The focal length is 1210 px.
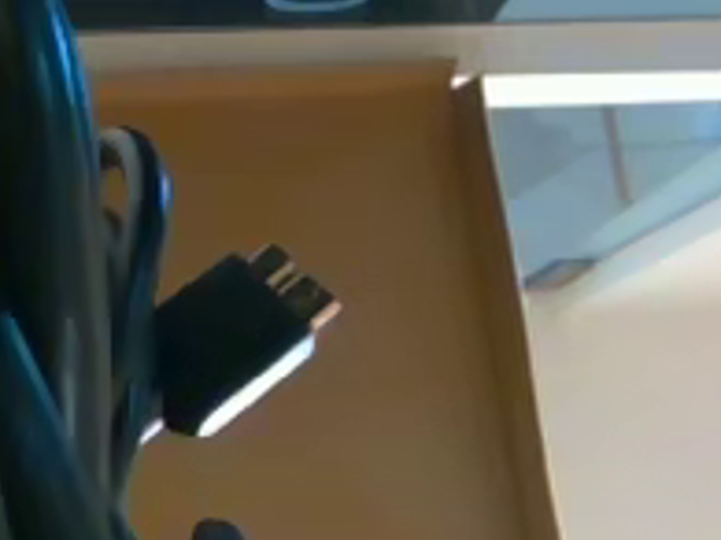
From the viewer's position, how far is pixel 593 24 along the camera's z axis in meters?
1.118

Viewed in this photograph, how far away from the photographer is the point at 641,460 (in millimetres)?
2223

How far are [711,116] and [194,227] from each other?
99.1 cm

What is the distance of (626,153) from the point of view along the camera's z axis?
6.469 feet

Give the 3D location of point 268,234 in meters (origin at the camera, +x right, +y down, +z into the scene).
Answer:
(-0.078, -0.029, 0.986)

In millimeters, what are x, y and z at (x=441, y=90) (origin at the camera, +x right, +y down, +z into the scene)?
(66, -156, 1060)

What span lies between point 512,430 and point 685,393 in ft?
4.459

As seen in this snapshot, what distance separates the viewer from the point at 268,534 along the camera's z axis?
92.0cm

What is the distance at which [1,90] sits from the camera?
84 mm

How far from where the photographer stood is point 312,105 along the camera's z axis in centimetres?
103.0

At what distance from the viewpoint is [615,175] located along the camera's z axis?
2009 mm

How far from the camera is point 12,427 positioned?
7.7cm

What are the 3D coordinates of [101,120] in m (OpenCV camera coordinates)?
(-0.218, -0.125, 0.986)

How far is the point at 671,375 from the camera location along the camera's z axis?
226.0 centimetres
